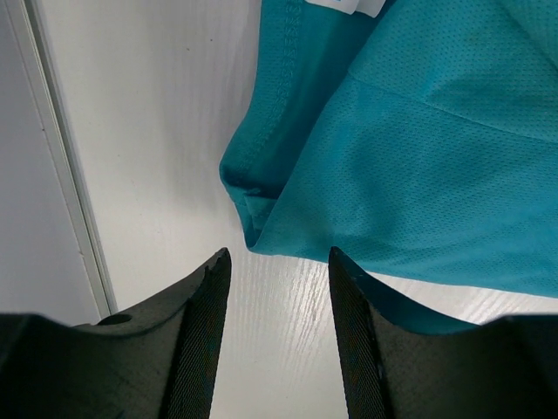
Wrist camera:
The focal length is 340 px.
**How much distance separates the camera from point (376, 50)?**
~103 mm

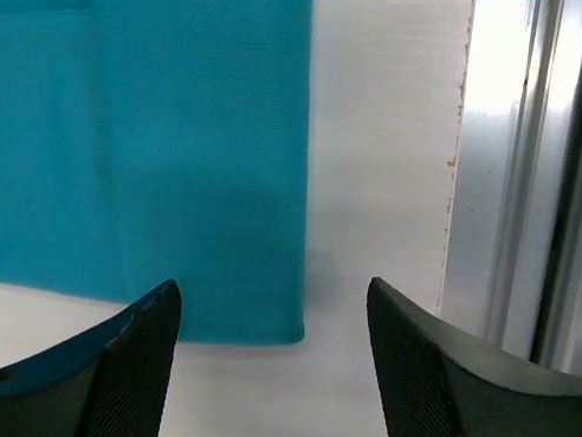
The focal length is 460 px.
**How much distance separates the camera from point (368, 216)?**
~160 mm

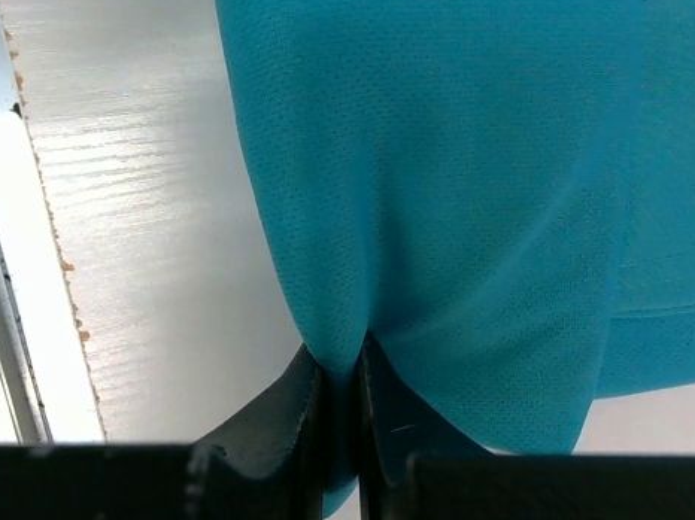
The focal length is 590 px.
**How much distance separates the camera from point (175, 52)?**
~146 mm

